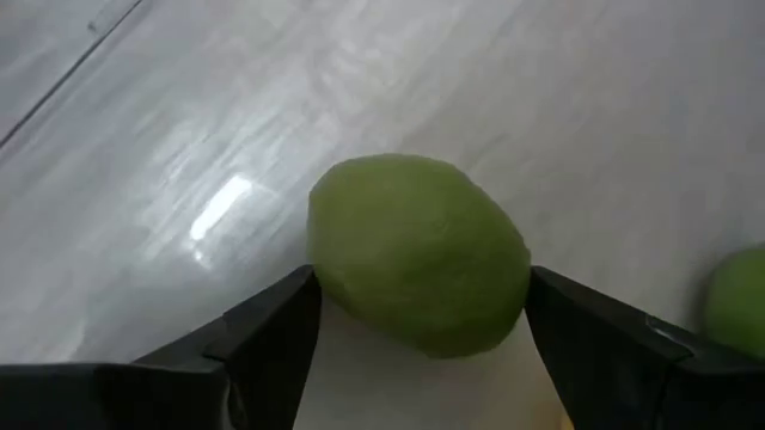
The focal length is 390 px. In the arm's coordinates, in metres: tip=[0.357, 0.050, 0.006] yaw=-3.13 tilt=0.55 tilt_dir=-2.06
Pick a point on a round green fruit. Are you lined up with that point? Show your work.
Round green fruit: at (418, 252)
Going straight down, the gripper lands at: (422, 286)
Error right in the picture: about -0.011 m
Error up in the picture: about 0.008 m
Picture right, in the arm's axes = (cos(yaw), sin(yaw)) = (cos(-3.13), sin(-3.13)) = (-1.000, -0.012)
Picture up, in the arm's axes = (-sin(yaw), cos(yaw)) = (0.012, -1.000)
Move = error right * picture right + error up * picture up = -0.011 * (-1.000, -0.012) + 0.008 * (0.012, -1.000) = (0.011, -0.008) m
Target = tip + move = (0.357, 0.050) + (0.011, -0.008) = (0.368, 0.042) m
Length of the move = sqrt(0.011^2 + (-0.008)^2) = 0.014 m
Lined up (within 0.02 m)? 0.014 < 0.02, so yes
